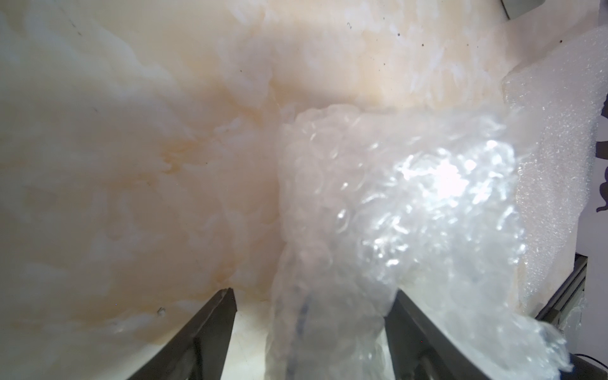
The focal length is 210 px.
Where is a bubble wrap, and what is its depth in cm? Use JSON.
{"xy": [556, 197], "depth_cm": 32.4}
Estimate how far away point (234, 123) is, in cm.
9.7
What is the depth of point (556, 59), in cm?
27.7
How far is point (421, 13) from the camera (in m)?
0.150
